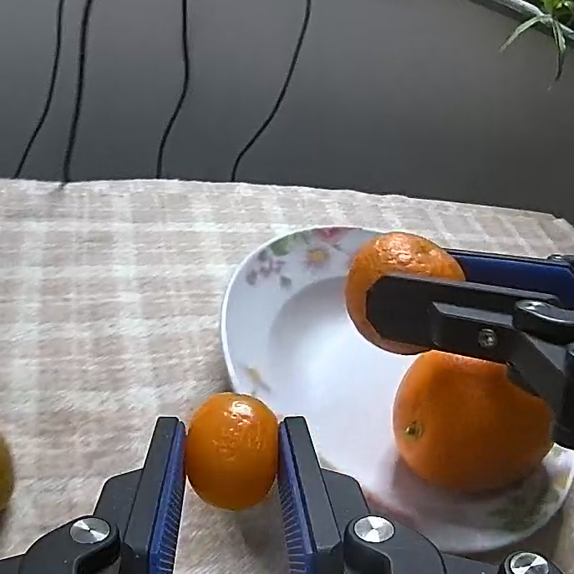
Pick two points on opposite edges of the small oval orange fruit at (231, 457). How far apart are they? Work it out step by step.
Actual span ≈ 2.7 cm
Opposite edges: (231, 393), (231, 509)
Span in the image = 509 − 393 = 116 px
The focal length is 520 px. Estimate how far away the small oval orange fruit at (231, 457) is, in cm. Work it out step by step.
Depth = focal length × actual span / span in the image = 520 × 2.7 / 116 = 12.1 cm
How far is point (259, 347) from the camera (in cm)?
21.1
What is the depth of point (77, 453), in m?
0.181
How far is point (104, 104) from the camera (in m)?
0.419
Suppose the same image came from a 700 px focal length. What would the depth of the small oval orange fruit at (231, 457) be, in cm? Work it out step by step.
Depth = focal length × actual span / span in the image = 700 × 2.7 / 116 = 16.3 cm
